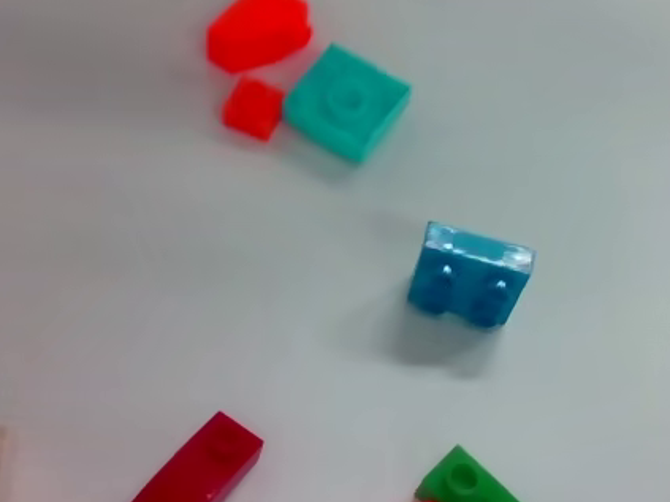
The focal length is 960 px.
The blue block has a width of 3.1 centimetres.
